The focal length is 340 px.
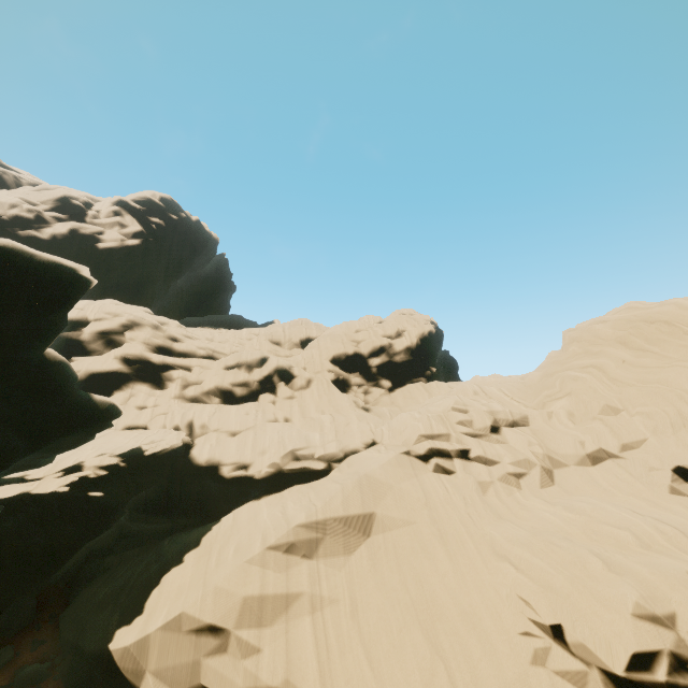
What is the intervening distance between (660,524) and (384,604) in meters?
11.1

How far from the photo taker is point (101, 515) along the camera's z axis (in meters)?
18.7

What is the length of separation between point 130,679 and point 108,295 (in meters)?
45.3

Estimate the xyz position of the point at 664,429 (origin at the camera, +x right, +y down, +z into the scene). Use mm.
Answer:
(15085, 4018, 16172)

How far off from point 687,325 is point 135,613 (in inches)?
1296

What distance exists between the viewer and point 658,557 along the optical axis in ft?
38.5

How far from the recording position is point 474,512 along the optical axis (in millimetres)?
16156

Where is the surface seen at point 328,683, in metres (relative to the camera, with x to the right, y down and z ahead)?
(-0.55, 11.87, 12.04)

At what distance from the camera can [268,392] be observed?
30.0 meters

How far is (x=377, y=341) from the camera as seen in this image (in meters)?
35.6

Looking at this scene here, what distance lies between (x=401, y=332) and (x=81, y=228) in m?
44.5

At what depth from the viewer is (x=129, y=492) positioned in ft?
66.7

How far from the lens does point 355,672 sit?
1220cm

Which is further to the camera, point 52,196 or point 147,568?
point 52,196

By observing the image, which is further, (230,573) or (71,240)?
(71,240)

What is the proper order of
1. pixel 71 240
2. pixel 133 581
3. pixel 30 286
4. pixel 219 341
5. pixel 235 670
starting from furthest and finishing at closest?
pixel 71 240
pixel 219 341
pixel 133 581
pixel 235 670
pixel 30 286

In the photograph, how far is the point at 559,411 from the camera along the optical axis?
2008cm

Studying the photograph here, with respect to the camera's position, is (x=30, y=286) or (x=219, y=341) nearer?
(x=30, y=286)

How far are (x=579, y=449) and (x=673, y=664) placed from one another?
925 centimetres

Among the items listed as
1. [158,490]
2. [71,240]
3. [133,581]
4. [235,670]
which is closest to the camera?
[235,670]

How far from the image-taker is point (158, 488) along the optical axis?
74.0ft

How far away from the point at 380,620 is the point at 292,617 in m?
3.44

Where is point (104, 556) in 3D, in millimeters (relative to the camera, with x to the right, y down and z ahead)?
(-16112, 14301, 23172)
